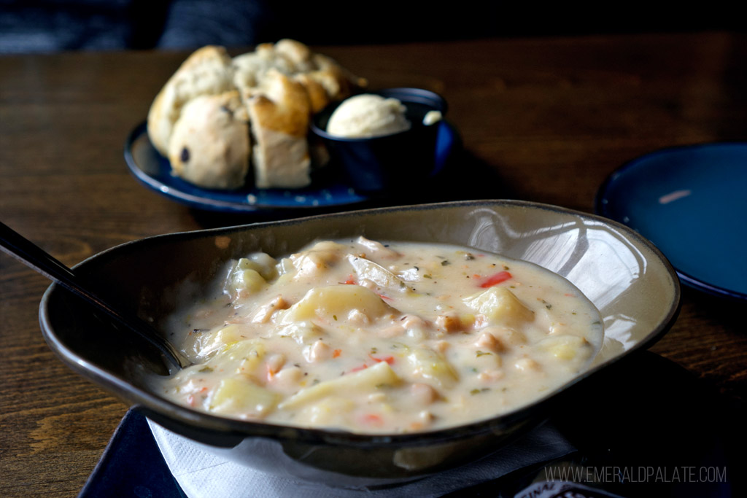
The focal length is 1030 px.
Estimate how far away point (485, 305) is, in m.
0.371
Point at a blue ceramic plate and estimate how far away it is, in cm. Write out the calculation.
Location: (254, 197)
Opposite edges: (136, 178), (434, 176)
Span in the image = sqrt((434 - 136)**2 + (178 - 176)**2) = 298 px
True span ~ 16.2 cm
Depth = focal length * true span / span in the image = 1030 * 16.2 / 298 = 56.0 cm
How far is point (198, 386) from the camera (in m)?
0.333
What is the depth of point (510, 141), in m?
0.641
